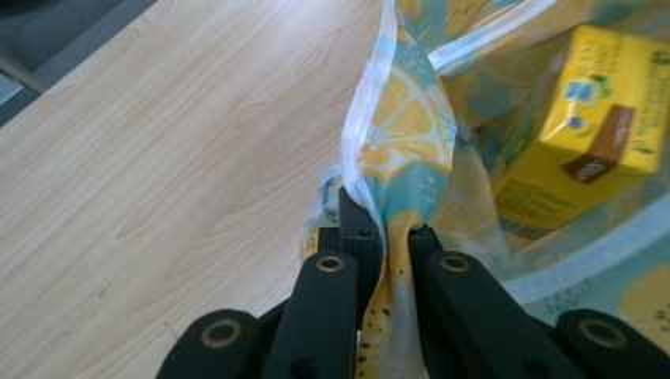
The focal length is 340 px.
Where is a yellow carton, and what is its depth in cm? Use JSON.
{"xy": [582, 149], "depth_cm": 13.0}
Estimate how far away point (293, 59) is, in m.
0.30
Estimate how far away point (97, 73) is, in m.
0.33
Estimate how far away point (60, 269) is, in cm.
25.8
